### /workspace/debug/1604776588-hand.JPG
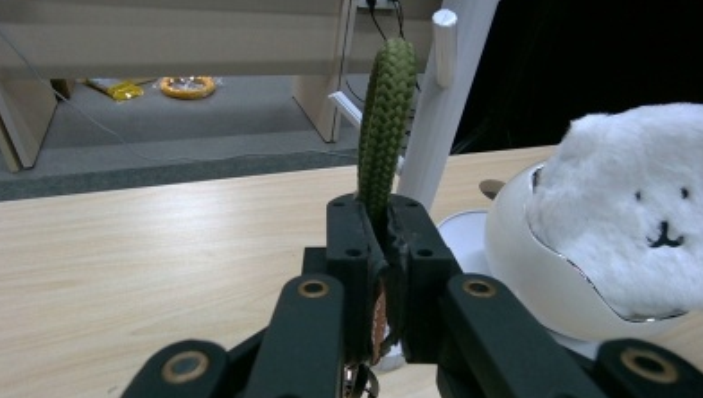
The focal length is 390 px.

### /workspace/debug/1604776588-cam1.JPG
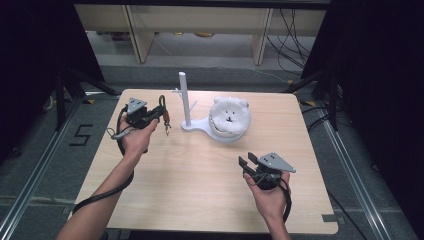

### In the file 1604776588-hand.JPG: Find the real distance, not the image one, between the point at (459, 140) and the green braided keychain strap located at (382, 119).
about 1514 mm

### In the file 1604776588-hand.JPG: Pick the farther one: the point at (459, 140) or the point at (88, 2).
the point at (459, 140)

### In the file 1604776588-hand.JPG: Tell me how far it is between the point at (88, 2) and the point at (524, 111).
about 1469 mm

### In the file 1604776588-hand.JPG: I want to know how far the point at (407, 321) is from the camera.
about 82 mm

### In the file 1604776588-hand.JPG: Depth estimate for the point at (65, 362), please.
about 224 mm

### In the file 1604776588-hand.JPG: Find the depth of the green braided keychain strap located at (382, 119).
about 94 mm

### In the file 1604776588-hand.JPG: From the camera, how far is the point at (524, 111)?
about 1407 mm

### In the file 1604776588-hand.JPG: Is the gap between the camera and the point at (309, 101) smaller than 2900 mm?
yep

